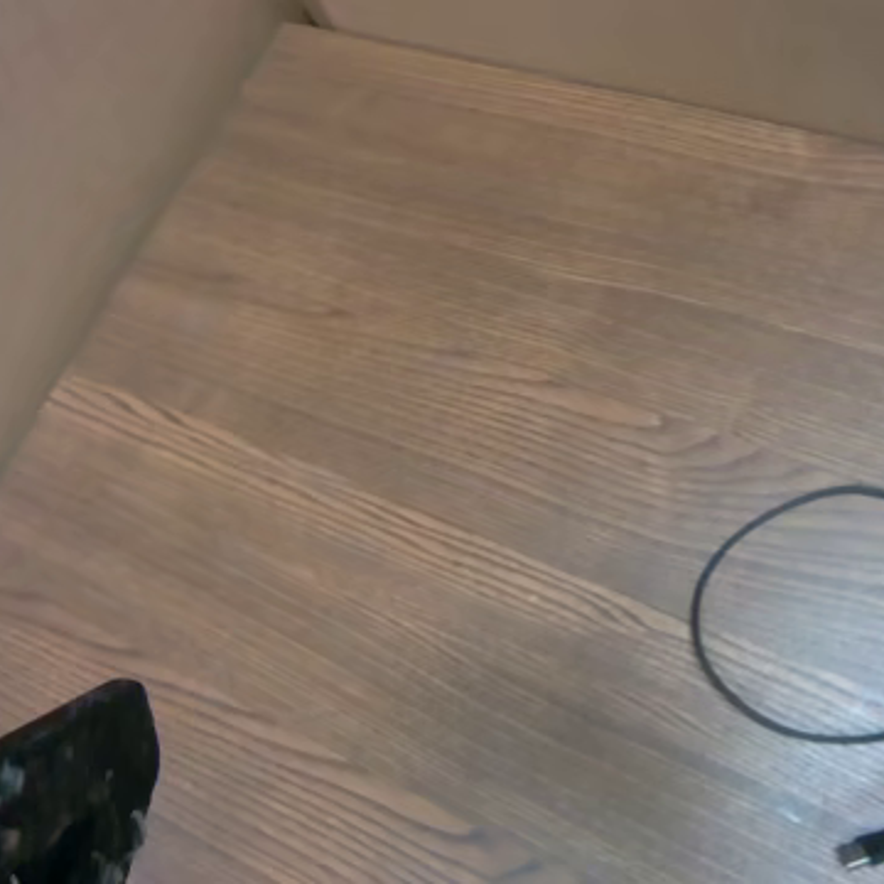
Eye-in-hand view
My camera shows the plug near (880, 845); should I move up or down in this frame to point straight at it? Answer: Down.
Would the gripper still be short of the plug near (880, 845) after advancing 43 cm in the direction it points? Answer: No.
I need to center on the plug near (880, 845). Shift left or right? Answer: Right.
